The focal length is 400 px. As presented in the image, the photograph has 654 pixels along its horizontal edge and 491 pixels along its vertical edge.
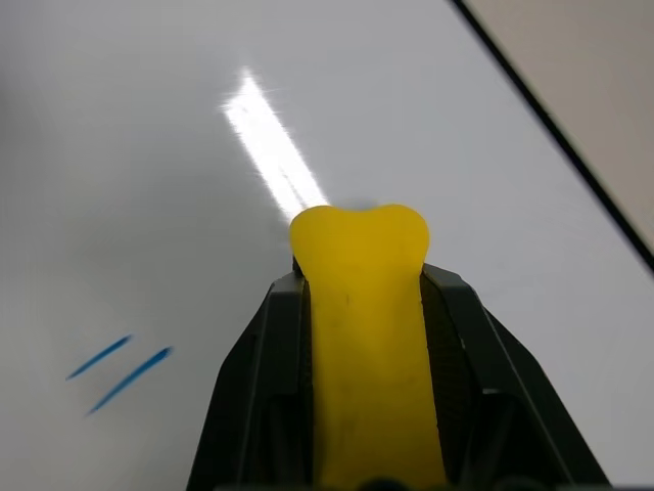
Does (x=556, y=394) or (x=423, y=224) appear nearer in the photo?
(x=556, y=394)

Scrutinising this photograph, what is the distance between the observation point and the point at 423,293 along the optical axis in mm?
90

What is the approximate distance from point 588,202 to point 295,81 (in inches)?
4.28

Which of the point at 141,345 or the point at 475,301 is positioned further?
the point at 141,345

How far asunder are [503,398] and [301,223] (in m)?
0.06

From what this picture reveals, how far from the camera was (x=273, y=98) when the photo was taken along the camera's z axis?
0.13m

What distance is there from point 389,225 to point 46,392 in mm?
104

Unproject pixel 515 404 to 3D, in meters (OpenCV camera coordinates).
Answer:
(0.030, 0.024, 0.061)

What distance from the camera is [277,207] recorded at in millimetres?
127

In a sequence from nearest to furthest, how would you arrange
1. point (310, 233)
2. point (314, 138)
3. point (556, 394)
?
1. point (556, 394)
2. point (310, 233)
3. point (314, 138)

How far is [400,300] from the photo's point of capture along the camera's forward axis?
9.0 centimetres

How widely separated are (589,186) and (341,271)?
0.10 m

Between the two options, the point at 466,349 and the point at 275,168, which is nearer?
the point at 466,349

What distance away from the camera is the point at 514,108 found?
142mm

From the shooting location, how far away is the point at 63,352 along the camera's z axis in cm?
11.3

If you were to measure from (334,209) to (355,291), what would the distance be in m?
0.02

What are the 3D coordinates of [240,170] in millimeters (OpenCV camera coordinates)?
(-26, -24, 128)

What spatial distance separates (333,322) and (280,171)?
0.06 m

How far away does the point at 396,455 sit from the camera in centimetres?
7.5

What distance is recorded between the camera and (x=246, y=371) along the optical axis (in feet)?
0.22

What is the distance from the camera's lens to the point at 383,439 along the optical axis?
76 millimetres

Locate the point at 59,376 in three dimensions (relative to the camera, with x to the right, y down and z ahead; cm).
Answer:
(-7.4, 3.7, 11.2)

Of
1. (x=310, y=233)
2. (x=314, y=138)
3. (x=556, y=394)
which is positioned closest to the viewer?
(x=556, y=394)
